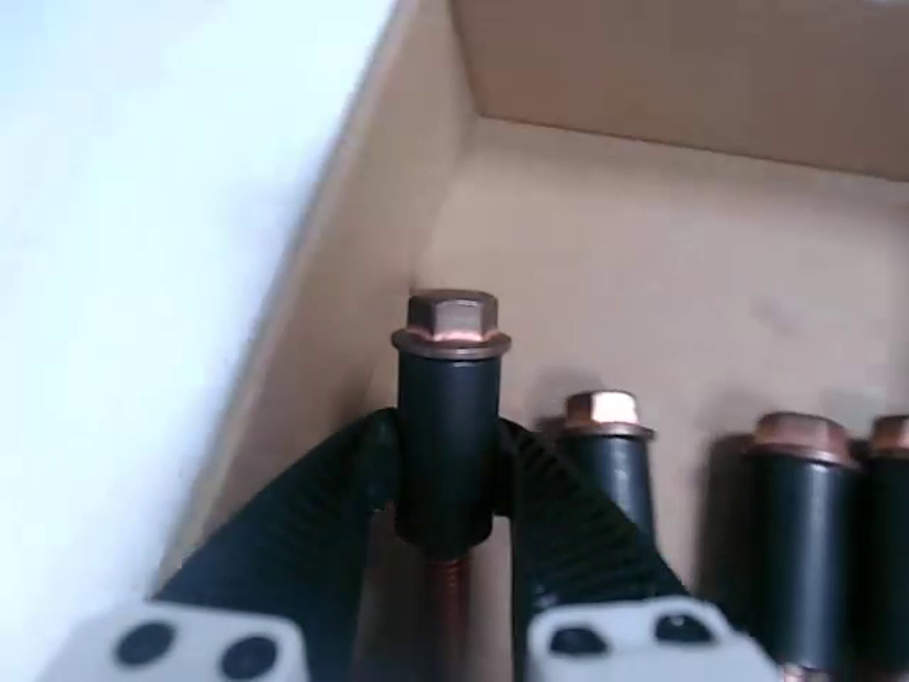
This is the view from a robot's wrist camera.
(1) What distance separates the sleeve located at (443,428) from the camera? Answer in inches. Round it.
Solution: around 5 inches
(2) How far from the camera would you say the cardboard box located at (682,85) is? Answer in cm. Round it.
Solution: around 15 centimeters
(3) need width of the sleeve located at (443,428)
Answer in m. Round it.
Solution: around 0.02 meters
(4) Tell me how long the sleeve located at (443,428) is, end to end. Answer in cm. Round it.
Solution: around 5 centimeters
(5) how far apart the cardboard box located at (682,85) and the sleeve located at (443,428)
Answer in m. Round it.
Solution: around 0.10 meters
